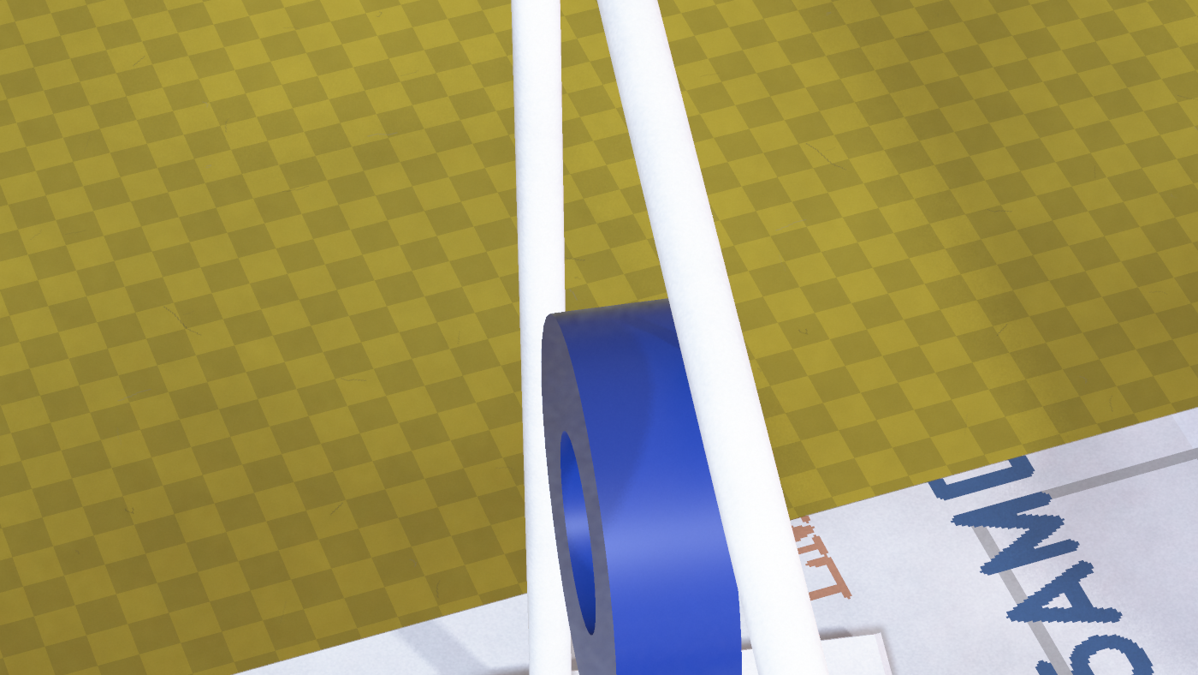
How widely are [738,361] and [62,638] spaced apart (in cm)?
140.5

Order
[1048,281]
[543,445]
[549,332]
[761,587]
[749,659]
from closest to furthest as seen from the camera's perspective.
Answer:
[761,587], [549,332], [543,445], [749,659], [1048,281]

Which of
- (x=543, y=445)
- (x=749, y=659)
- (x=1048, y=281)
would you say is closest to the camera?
(x=543, y=445)

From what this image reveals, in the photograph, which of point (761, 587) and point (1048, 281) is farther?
point (1048, 281)

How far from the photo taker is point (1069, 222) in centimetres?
218.1

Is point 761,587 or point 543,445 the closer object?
point 761,587

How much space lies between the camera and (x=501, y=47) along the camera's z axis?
2281 mm

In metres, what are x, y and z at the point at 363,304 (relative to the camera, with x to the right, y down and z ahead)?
(-0.119, -0.017, 2.141)

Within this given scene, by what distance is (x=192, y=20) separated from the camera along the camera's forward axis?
90.47 inches

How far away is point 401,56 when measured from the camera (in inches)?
89.62

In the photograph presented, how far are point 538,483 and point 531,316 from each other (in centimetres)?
5.0

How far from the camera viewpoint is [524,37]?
82.2 centimetres

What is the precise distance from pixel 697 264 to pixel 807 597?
0.214 feet

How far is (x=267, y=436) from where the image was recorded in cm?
207.6

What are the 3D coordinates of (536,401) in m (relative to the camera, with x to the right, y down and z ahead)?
(-0.013, 0.013, 0.893)

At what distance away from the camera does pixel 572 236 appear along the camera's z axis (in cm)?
217.5

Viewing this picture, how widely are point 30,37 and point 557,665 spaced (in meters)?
1.390

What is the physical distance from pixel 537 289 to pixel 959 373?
124.9 cm

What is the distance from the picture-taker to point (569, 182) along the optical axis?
220.5cm

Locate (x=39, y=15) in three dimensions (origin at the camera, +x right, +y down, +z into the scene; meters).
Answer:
(-0.303, -0.174, 2.302)

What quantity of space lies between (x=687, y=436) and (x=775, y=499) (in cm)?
3.8

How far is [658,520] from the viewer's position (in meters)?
0.625
